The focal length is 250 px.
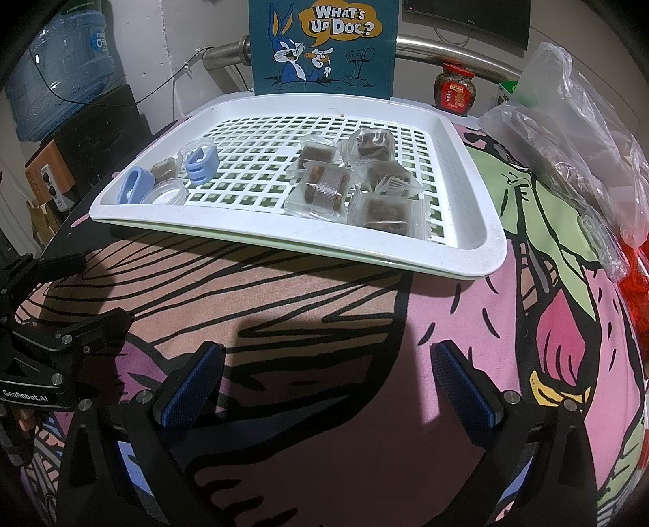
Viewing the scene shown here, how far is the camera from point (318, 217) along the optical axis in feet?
0.472

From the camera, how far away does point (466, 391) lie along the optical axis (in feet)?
0.238

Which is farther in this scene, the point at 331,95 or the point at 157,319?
the point at 331,95

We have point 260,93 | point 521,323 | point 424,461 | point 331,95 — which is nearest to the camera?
point 424,461

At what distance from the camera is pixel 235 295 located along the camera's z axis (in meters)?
0.133

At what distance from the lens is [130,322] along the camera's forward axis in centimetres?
12.0

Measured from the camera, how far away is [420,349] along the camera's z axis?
114 mm

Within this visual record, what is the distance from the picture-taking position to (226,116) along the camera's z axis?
11.25 inches

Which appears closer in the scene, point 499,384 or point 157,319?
point 499,384

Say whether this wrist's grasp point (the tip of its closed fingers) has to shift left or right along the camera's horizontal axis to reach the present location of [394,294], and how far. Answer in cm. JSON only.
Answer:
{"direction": "right", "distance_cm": 3.6}

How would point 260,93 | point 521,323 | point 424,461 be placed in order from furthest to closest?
point 260,93 > point 521,323 > point 424,461

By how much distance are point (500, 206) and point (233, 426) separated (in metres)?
0.254

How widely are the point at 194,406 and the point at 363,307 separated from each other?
0.093m

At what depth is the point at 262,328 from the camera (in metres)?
0.122

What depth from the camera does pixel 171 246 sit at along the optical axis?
15.7 centimetres

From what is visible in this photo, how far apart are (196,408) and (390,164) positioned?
0.175 m

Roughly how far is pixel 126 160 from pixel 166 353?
0.356 meters

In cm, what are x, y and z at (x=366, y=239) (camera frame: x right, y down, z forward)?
(1.7, -1.4, 10.6)

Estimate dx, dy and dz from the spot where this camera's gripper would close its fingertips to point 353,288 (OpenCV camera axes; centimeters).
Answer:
(1.4, -2.7, 0.7)

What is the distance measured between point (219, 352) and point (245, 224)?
62 mm

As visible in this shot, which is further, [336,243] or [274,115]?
[274,115]

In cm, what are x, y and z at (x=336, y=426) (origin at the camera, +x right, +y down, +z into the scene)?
(0.4, 6.7, 9.3)

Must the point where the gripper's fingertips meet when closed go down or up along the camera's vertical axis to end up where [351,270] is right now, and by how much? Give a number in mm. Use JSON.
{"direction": "up", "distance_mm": 37}

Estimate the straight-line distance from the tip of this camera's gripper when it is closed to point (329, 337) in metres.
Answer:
0.011

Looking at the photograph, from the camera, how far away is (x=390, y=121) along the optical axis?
258 mm

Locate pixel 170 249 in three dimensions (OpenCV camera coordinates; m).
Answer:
(-0.113, -0.016, 0.155)

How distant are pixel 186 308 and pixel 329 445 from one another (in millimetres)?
106
